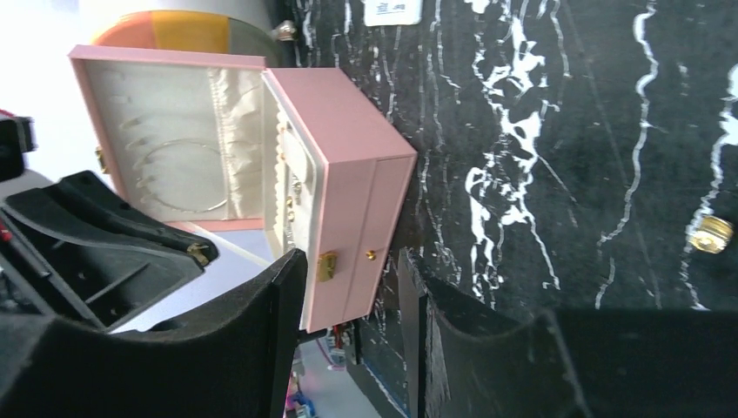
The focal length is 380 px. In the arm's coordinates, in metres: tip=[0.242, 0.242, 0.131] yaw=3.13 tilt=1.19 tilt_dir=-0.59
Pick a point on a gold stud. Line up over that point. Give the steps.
Gold stud: pixel (711, 237)
Spot straight below the gripper: (556, 212)
Offset right in the picture ≈ 0.066 m
Offset up in the picture ≈ 0.012 m, after correcting for the viewing angle (in raw pixels, the point is below the landing spot)
Picture right, in the arm's axes = (cos(yaw), sin(yaw)) = (cos(3.13), sin(3.13)) = (-1.000, 0.012)
Picture up, in the arm's axes = (-sin(yaw), cos(yaw)) = (-0.012, -1.000)
Move = offset right × picture right + offset up × picture up = 0.066 × (-1.000, 0.012) + 0.012 × (-0.012, -1.000) = (-0.066, -0.011) m
New position = tip + move = (0.242, 0.242) + (-0.066, -0.011) = (0.176, 0.231) m
Distance to move = √((-0.066)² + (-0.011)²) = 0.067 m
Already lined up (within 0.02 m)? 0.067 ≥ 0.02, so no
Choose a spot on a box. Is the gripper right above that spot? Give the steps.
Box: pixel (247, 145)
Spot straight below the gripper: (556, 212)
Offset right in the picture ≈ -0.336 m
Offset up in the picture ≈ -0.007 m, after correcting for the viewing angle (in raw pixels, the point is above the landing spot)
Picture right, in the arm's axes = (cos(yaw), sin(yaw)) = (cos(3.13), sin(3.13)) = (-1.000, 0.012)
Picture up, in the arm's axes = (-sin(yaw), cos(yaw)) = (-0.012, -1.000)
Move = offset right × picture right + offset up × picture up = -0.336 × (-1.000, 0.012) + (-0.007) × (-0.012, -1.000) = (0.336, 0.003) m
New position = tip + move = (0.242, 0.242) + (0.336, 0.003) = (0.578, 0.245) m
Distance to move = √(0.336² + 0.003²) = 0.336 m
Lined up (within 0.02 m)? 0.336 ≥ 0.02, so no
